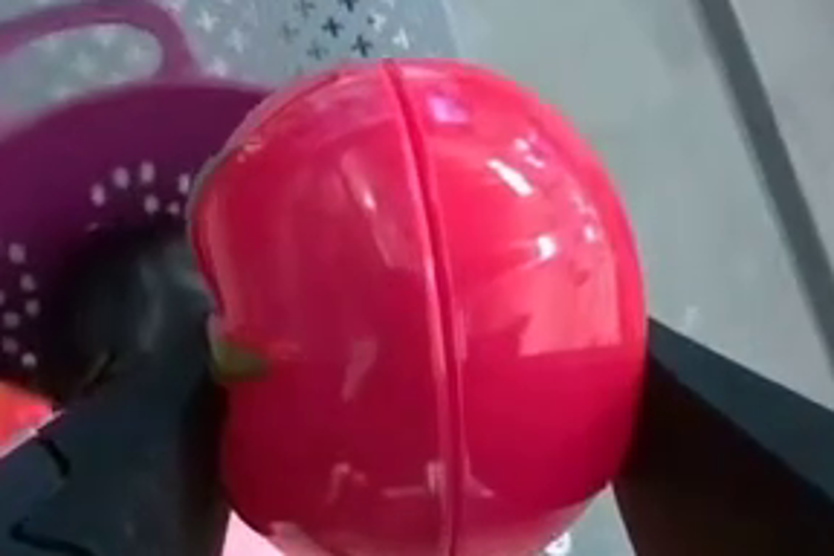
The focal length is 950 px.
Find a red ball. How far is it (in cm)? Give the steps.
Pixel: (415, 241)
Edges: (219, 348), (641, 294)
Size in pixels = sqrt((641 - 219)^2 + (348 - 294)^2) = 425 px
Real size: about 4.0 cm
Distance from the camera = focal length * real size / size in pixels = 950 * 4.0 / 425 = 8.9 cm
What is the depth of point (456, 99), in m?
0.09
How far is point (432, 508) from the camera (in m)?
0.08
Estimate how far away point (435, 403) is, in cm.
8.1
